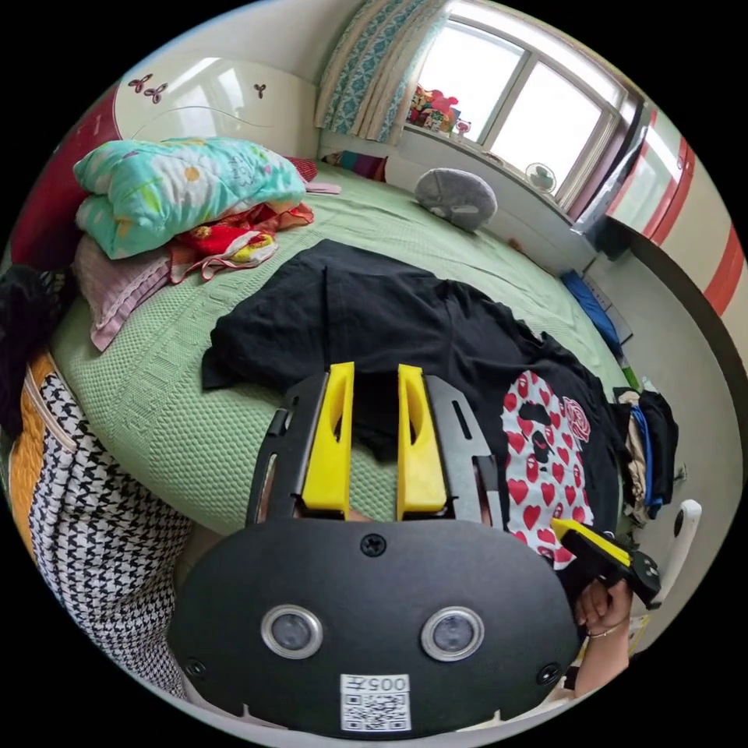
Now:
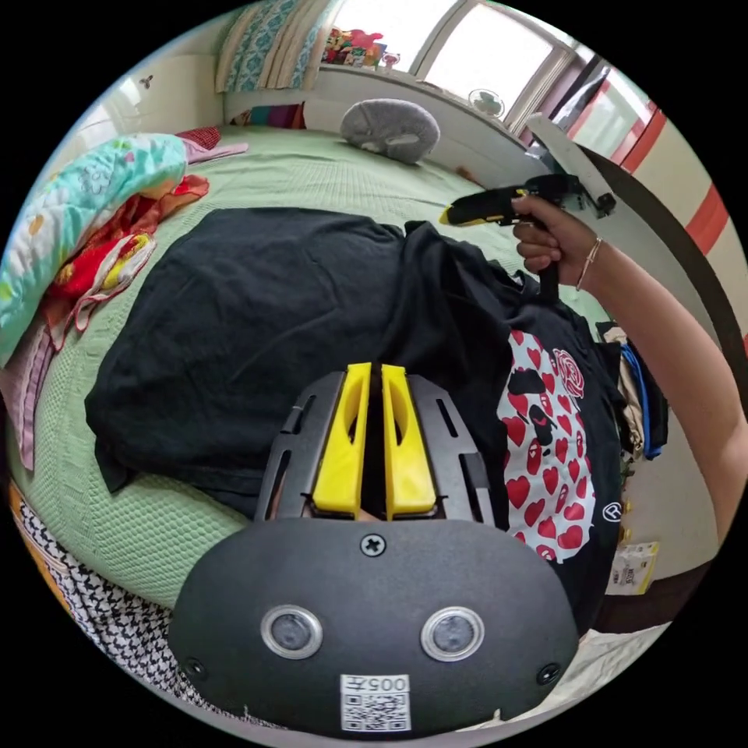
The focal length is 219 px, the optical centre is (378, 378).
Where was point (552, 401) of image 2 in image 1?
[555, 434]
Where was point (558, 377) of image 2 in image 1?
[564, 418]
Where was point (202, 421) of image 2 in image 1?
[311, 362]
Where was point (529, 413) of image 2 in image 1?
[532, 435]
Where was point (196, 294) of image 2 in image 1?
[321, 290]
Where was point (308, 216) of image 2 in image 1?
[391, 262]
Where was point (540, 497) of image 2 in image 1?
[537, 504]
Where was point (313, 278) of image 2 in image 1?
[394, 305]
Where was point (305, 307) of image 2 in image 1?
[389, 319]
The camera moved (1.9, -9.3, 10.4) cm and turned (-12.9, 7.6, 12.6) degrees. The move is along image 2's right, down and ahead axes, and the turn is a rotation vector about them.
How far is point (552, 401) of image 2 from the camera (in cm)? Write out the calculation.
Same point in image 1: (555, 434)
Lens distortion: too large to triangulate
Depth by eye ≈ 32.8 cm
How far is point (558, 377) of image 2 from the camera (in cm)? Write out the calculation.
Same point in image 1: (564, 418)
Lens distortion: too large to triangulate
Depth by eye ≈ 36.2 cm
